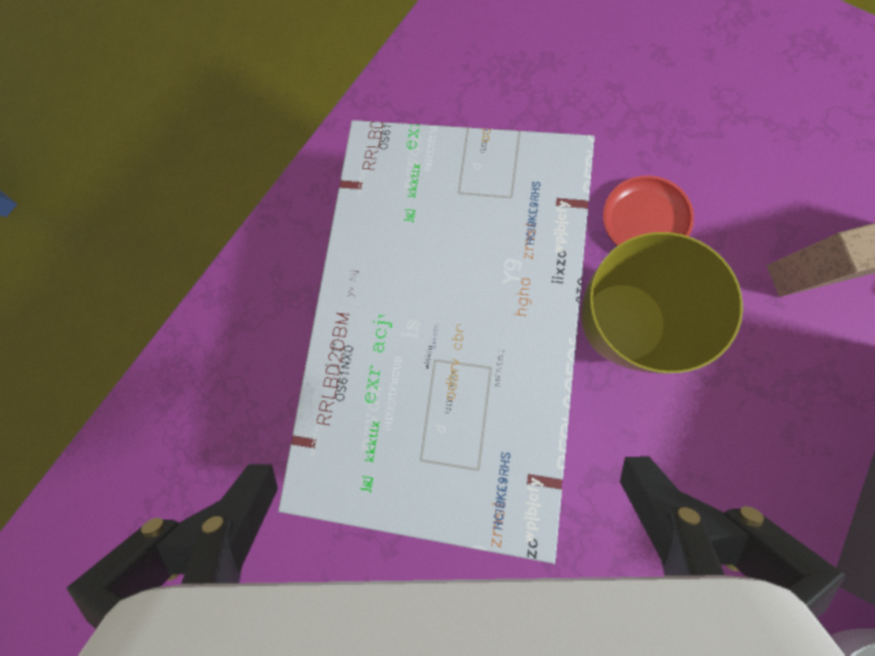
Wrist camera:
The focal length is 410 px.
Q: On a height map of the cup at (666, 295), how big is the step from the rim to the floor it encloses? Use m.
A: 0.070 metres
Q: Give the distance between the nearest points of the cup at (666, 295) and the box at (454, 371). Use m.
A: 0.006 metres
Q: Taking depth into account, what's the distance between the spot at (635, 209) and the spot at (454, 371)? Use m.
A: 0.199 metres
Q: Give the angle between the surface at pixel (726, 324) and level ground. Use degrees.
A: 87 degrees
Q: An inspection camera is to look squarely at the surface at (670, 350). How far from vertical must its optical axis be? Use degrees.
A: 76 degrees
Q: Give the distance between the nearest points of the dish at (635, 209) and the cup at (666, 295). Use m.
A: 0.018 metres
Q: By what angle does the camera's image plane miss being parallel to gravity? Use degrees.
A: 79 degrees
